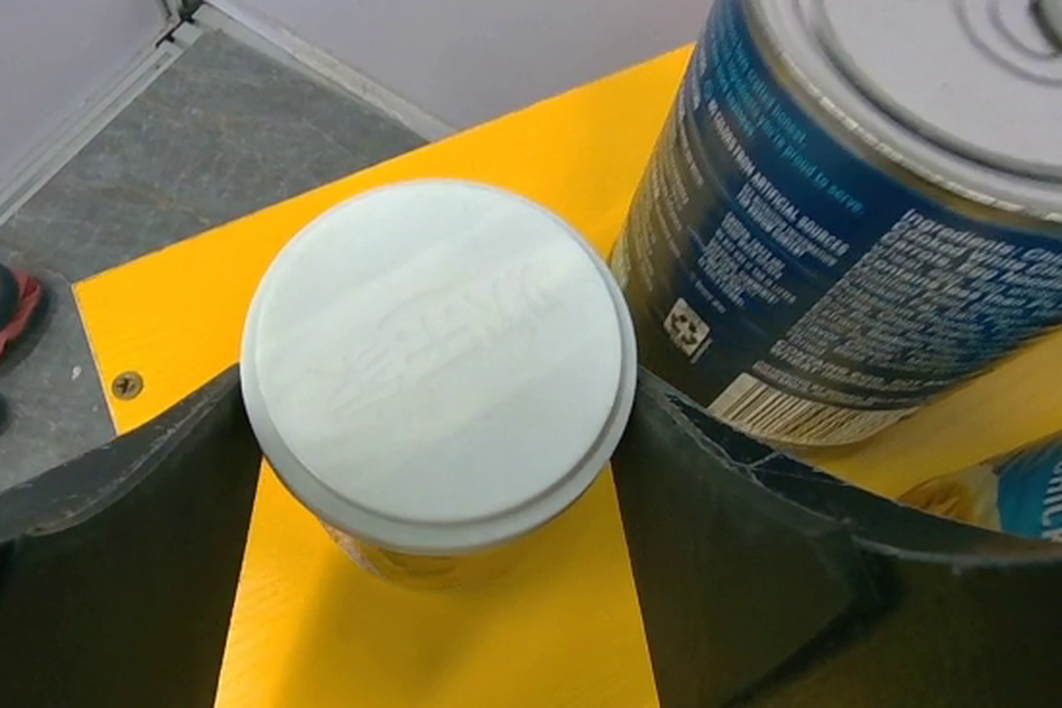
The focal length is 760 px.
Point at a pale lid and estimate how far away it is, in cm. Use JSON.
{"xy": [440, 354], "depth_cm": 12.2}
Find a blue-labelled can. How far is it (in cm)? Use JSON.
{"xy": [840, 244], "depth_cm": 11.2}
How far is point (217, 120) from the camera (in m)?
0.681
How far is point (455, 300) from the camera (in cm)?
12.6
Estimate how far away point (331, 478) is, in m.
0.113
